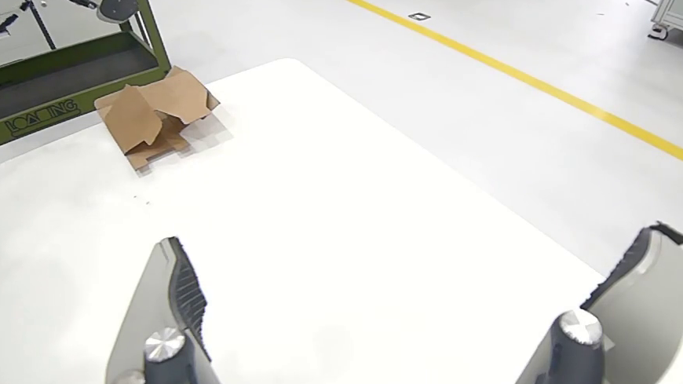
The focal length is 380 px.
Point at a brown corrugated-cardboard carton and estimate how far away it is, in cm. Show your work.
Location: (147, 119)
Edges: (112, 136), (209, 92)
Size in the image = √((209 − 112)² + (136 − 92)²) = 107 px
Actual size ≈ 14.5 cm
Depth = focal length × actual size ÷ size in the image = 380 × 14.5 ÷ 107 = 51.5 cm
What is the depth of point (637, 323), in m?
0.076
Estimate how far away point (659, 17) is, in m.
2.340
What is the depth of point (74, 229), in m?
0.443
